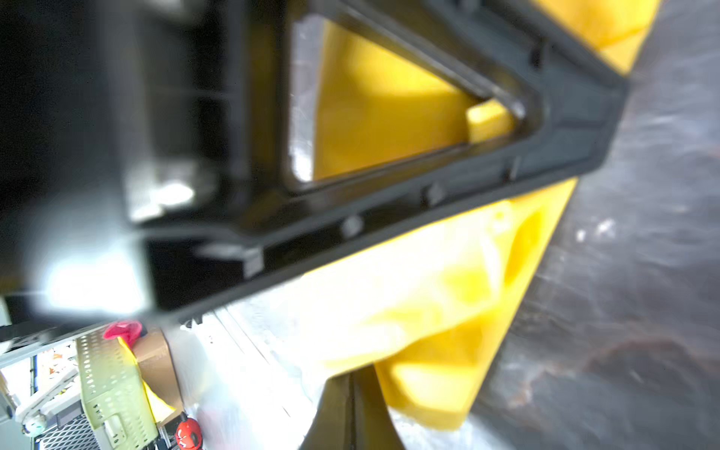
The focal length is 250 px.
> Give me the range from the camera to the spot at pixel (123, 410).
[A] 114 cm
[B] 77 cm
[C] 52 cm
[D] 35 cm
C
> Estimate the true distance between the spot at pixel (190, 392) and the spot at pixel (236, 399).
[A] 18 cm
[B] 33 cm
[C] 9 cm
B
> Between the spot at pixel (236, 399) and the spot at pixel (573, 408), which is nearer the lens?
[A] the spot at pixel (236, 399)
[B] the spot at pixel (573, 408)
B
> Which is closer to the camera if you compare the spot at pixel (177, 420) and the spot at pixel (594, 372)?
[A] the spot at pixel (594, 372)
[B] the spot at pixel (177, 420)
A
> From this vantage point, how far off is the spot at pixel (190, 392)?
[A] 51 cm
[B] 111 cm
A
> Please estimate how far the spot at pixel (594, 372) lies from the spot at pixel (177, 420).
[A] 83 cm
[B] 53 cm
[C] 130 cm
[D] 34 cm
A
